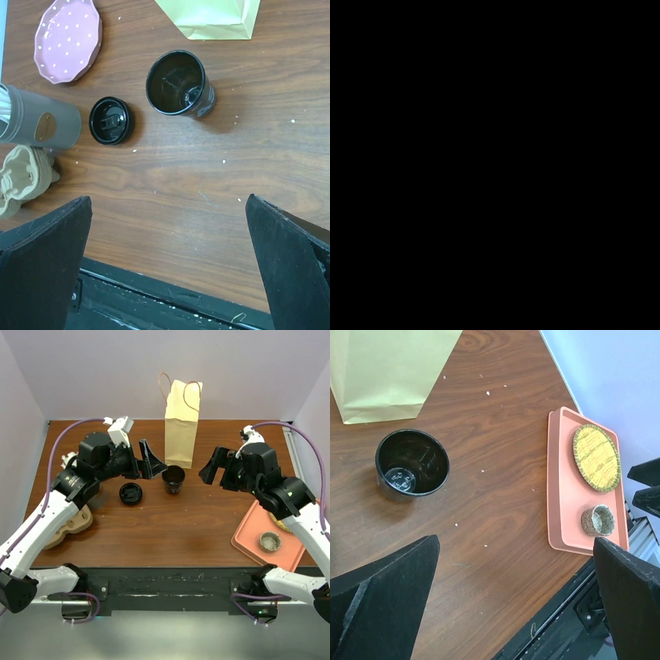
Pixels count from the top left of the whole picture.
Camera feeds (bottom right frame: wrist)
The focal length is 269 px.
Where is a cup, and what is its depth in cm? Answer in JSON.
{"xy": [412, 464], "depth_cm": 40.4}
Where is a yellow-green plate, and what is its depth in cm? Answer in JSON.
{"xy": [597, 457], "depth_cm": 69.4}
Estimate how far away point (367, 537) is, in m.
0.373
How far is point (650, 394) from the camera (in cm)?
66.5
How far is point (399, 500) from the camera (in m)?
0.389
